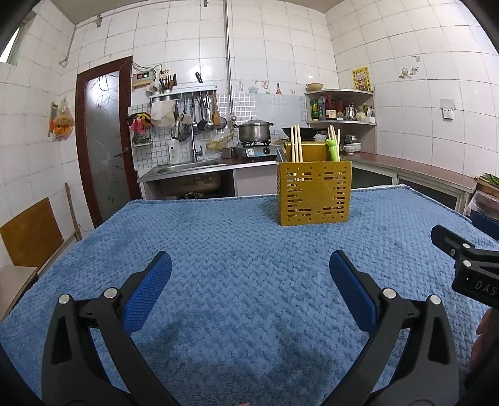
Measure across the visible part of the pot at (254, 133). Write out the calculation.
Actual size ≈ 17.0 cm
Edges: (253, 119), (255, 142)
Size in pixels = √((255 - 253)² + (142 - 119)²) = 23 px
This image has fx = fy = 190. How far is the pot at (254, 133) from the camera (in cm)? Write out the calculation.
Distance = focal length · actual size / size in pixels = 190 · 17.0 / 23 = 140.4 cm
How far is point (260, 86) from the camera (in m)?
1.65
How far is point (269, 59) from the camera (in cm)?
158.6
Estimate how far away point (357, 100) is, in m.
1.61
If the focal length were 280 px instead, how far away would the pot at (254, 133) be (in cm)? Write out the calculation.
Distance = focal length · actual size / size in pixels = 280 · 17.0 / 23 = 207.0 cm
